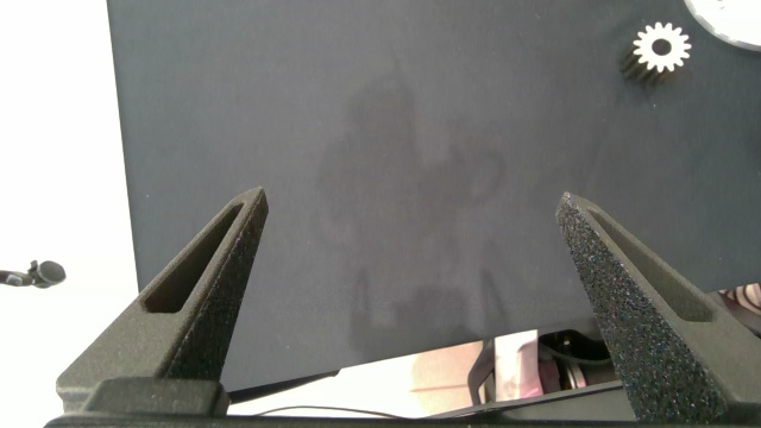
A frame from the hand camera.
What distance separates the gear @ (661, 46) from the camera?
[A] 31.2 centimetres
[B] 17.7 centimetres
[A]
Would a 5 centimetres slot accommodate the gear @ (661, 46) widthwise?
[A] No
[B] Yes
[B]
